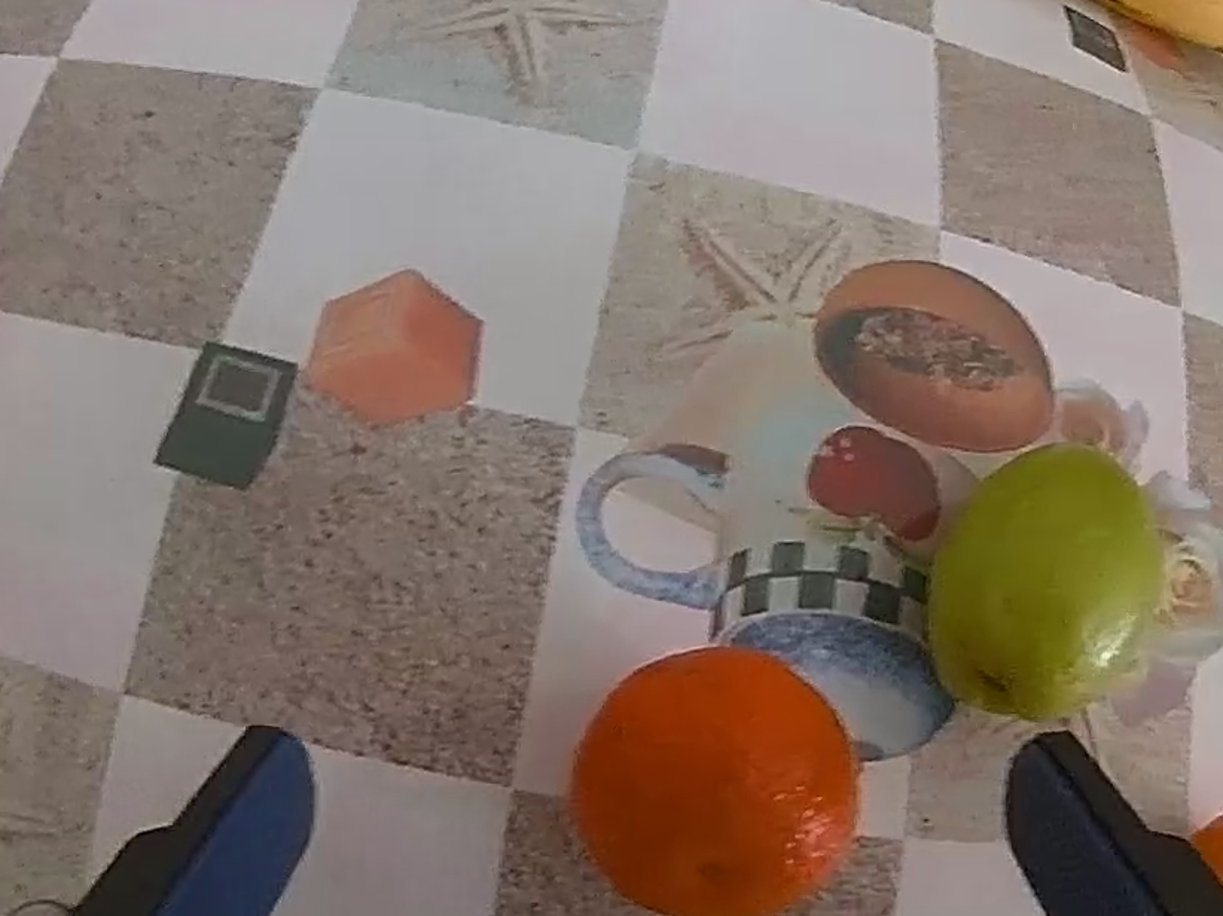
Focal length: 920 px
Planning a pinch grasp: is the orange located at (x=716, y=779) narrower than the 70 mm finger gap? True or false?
True
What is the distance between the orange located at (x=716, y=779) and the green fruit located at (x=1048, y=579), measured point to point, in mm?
About 60 mm
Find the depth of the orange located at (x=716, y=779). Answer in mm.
About 109 mm
